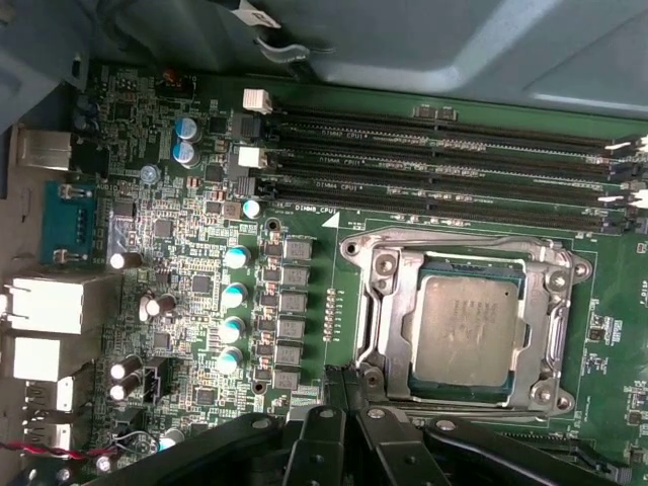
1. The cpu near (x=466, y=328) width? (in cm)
4.1 centimetres.
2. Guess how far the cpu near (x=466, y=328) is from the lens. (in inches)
6.2 inches.
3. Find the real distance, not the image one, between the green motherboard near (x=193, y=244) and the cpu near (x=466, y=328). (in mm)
114 millimetres.
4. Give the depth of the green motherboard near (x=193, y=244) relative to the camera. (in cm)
16.2 centimetres.
